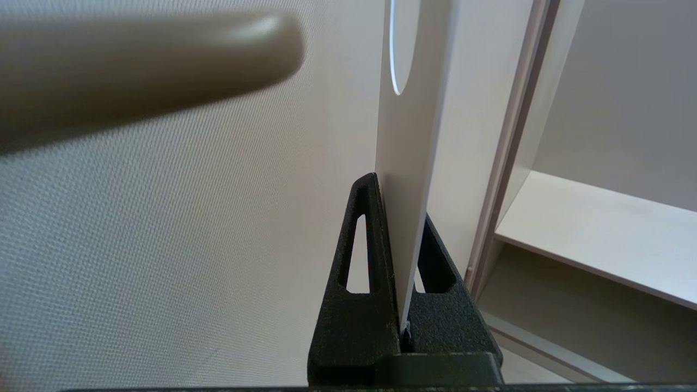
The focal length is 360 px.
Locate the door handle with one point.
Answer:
(136, 65)

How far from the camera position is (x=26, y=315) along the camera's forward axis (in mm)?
126

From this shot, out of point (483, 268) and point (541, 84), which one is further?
point (483, 268)

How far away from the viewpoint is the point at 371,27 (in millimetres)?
246

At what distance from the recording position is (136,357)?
171mm

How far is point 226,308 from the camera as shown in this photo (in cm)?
21.4

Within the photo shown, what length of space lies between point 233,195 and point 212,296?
0.198ft

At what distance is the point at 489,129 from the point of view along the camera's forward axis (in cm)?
65.1

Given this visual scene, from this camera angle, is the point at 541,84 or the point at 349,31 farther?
the point at 541,84

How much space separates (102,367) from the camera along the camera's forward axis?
15.7 cm

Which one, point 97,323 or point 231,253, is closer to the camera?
point 97,323

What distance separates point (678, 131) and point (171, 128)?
1.226 metres

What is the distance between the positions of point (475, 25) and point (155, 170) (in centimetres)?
41.3

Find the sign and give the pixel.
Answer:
[408,179]

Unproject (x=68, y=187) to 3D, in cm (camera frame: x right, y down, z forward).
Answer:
(-9.9, -0.5, 12.5)

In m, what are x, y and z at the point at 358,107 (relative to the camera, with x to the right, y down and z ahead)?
(0.008, -0.070, 0.265)

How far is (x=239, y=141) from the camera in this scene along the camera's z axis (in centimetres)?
18.2

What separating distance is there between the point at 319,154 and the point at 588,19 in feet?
3.358

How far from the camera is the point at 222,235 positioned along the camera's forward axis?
193 millimetres
